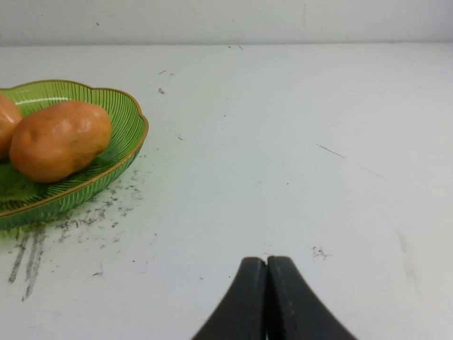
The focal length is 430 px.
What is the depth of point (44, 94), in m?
0.475
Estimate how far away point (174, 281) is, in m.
0.301
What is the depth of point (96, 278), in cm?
30.4
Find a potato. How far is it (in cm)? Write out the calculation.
Location: (62, 136)
Endpoints: (13, 163), (108, 115)
Apparent size = √((108 - 13)² + (163 - 115)²) = 106 px
True size ≈ 9.3 cm
Distance = focal length · true size / apparent size = 430 · 9.3 / 106 = 37.7 cm
